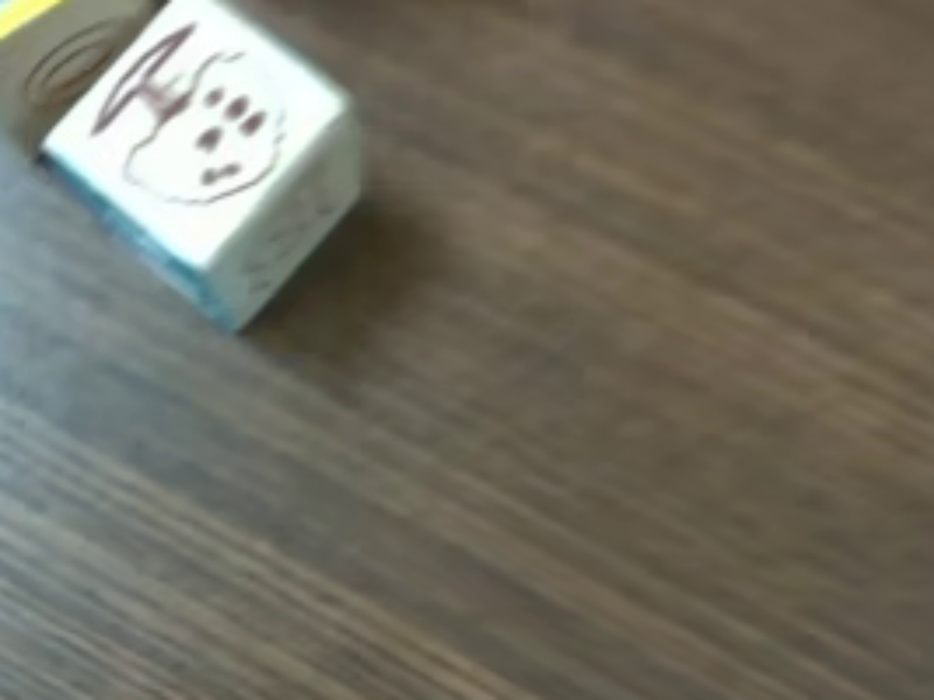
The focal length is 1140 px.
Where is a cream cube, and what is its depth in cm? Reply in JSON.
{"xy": [208, 141], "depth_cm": 14.9}
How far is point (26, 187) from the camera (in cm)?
18.3
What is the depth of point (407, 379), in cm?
17.4
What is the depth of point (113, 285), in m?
0.18
